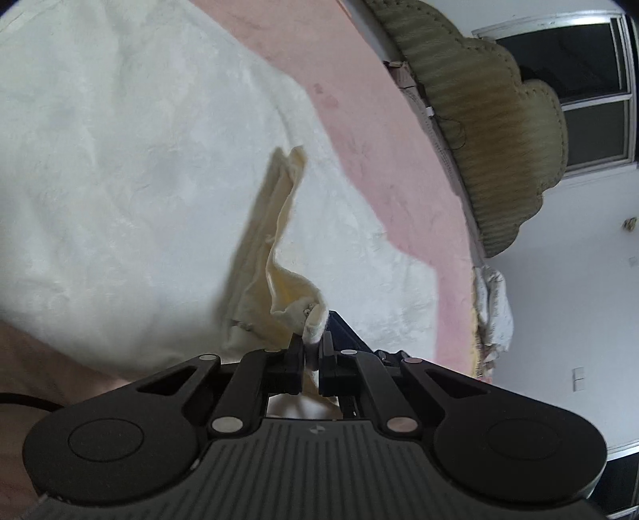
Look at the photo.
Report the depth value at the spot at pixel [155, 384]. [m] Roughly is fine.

0.08 m

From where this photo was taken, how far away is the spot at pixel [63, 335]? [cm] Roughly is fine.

8 cm

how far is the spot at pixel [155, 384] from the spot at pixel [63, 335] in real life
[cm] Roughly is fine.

5 cm

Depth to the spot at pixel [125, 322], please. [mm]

105 mm

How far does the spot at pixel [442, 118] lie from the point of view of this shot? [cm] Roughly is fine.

131 cm

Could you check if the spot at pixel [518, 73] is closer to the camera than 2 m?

Yes

